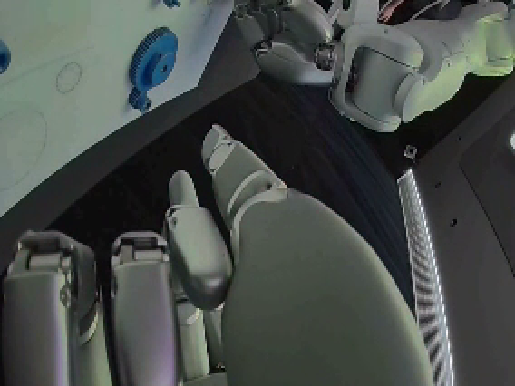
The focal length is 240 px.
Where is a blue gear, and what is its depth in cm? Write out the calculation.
Position in the image: (153, 60)
Edges: (132, 104), (169, 29)
Apparent size = sqrt((169 - 132)^2 + (104 - 29)^2) = 84 px
True size ≈ 7.5 cm
Distance = focal length * true size / apparent size = 240 * 7.5 / 84 = 21.4 cm
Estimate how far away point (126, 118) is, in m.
0.258
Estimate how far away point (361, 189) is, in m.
1.755
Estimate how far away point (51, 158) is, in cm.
17.8
